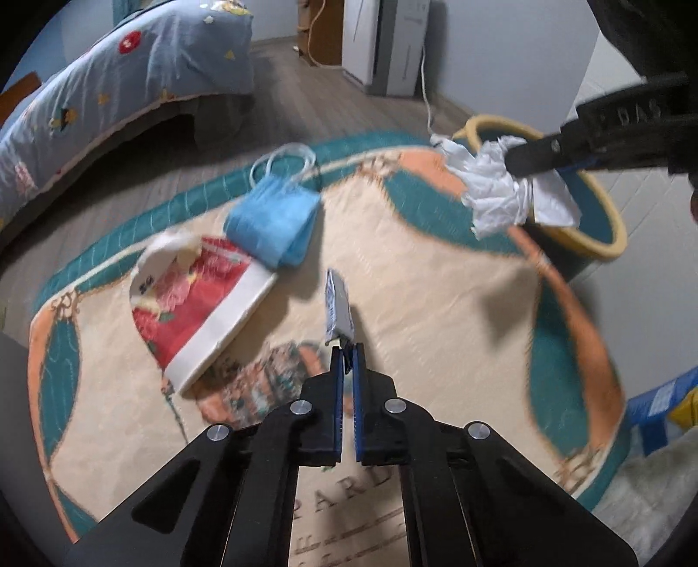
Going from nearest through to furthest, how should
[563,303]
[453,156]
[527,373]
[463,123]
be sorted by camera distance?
1. [453,156]
2. [527,373]
3. [563,303]
4. [463,123]

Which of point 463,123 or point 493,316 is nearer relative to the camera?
point 493,316

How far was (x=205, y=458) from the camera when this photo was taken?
5.2 centimetres

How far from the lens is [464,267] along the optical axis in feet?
0.594

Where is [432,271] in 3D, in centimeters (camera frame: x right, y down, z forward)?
(5.7, -1.2, 18.1)

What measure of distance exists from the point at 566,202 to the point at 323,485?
20.3 cm

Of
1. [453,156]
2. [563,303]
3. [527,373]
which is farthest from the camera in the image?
[563,303]

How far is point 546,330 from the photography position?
0.155 meters

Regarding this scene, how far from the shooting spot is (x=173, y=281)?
0.460 ft

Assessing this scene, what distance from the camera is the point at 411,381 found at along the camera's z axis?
0.146m

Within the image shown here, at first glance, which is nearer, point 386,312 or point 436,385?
point 436,385

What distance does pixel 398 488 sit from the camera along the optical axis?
115mm

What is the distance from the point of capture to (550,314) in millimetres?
160

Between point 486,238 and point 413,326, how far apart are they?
9.8cm

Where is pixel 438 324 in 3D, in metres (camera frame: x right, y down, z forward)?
(0.056, 0.023, 0.163)

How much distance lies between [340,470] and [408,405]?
0.078 m

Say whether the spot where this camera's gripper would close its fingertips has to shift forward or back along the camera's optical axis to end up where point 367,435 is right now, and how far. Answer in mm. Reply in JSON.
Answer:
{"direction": "back", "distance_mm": 61}

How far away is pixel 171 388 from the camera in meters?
0.135

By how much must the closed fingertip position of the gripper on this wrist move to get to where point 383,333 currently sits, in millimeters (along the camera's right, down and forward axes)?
(21, -7, 31)

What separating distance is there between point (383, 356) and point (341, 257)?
0.075 metres

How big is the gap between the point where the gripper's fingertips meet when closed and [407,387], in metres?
0.043

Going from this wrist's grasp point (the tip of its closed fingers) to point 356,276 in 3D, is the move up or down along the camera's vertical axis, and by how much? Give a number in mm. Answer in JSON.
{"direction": "up", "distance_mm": 42}

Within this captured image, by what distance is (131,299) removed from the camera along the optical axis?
0.128 metres

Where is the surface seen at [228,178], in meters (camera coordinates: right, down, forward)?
(-0.108, -0.097, 0.206)

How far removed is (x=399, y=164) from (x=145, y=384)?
0.272 meters

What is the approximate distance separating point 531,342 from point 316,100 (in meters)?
1.077
